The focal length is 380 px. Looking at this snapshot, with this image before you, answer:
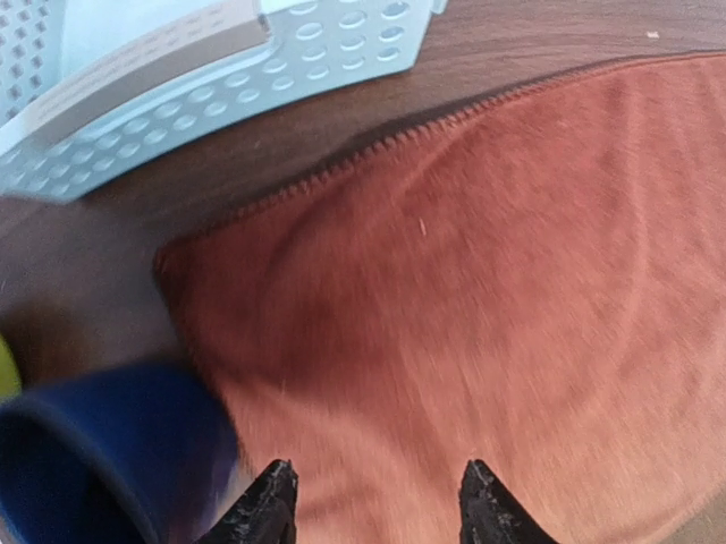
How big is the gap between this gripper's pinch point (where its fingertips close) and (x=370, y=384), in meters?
0.068

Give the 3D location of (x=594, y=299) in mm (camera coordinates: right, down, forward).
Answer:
(105, 8, 160)

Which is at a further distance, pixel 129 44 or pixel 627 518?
pixel 627 518

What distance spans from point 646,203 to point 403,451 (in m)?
0.172

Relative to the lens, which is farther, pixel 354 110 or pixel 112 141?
pixel 354 110

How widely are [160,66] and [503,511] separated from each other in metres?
0.132

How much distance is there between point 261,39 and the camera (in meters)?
0.084

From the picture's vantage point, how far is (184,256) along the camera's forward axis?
0.159 m

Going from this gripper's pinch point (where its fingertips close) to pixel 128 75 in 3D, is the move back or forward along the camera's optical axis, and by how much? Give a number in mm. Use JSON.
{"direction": "back", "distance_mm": 19}

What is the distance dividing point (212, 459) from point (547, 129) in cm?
20.7

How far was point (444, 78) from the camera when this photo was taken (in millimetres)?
157

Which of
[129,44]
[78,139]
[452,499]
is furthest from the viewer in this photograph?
[452,499]

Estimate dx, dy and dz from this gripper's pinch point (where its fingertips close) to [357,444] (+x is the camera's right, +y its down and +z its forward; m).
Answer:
(-0.008, 0.020, 0.068)

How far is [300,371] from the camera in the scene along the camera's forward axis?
160 millimetres

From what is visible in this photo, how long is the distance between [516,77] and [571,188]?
0.196 feet

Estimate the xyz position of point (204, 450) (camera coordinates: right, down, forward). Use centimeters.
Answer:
(-6.6, 6.6, 13.1)

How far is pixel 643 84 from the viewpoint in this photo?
0.513ft

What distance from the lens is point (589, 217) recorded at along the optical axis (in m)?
0.159

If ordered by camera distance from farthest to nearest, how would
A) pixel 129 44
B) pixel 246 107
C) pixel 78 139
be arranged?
pixel 246 107 → pixel 78 139 → pixel 129 44

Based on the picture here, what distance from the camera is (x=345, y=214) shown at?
15.8cm

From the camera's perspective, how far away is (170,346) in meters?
0.161

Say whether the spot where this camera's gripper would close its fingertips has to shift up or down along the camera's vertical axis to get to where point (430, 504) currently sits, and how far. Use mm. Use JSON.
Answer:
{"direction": "down", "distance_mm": 54}

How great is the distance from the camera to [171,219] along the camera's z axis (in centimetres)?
15.9

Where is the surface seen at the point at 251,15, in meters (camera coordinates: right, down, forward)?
(-0.029, -0.065, 0.074)

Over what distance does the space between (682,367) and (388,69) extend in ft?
0.710

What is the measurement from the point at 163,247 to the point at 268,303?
5.8cm

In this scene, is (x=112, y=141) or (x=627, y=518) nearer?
(x=112, y=141)
